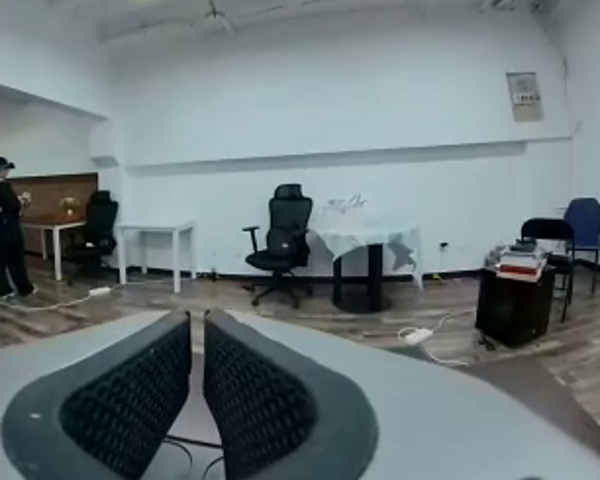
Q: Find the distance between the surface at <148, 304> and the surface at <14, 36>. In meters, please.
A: About 3.10 meters.
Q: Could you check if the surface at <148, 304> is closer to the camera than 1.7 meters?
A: No.
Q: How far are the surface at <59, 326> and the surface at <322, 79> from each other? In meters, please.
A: About 3.80 meters.
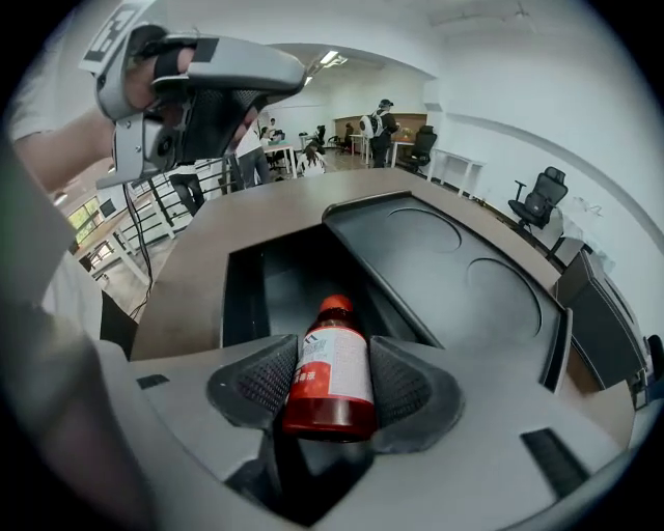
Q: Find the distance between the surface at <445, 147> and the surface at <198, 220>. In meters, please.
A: About 4.08 meters.
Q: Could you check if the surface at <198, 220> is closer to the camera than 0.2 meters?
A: No.
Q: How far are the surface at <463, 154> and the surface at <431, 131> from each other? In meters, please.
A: About 0.82 meters.
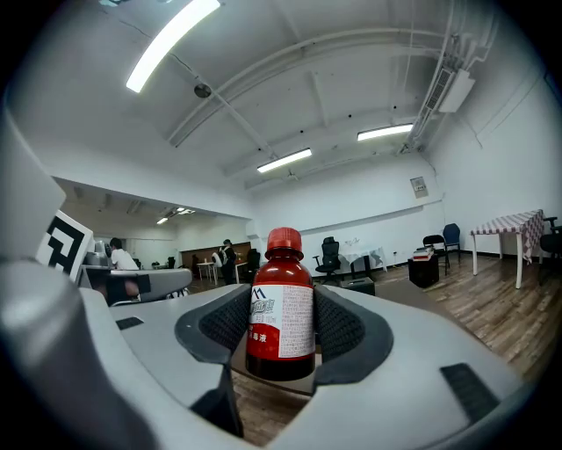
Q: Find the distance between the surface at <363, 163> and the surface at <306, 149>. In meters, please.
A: About 2.20 meters.
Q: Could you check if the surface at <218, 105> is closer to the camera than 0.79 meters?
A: No.
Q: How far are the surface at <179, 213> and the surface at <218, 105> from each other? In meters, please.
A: About 4.68 meters.
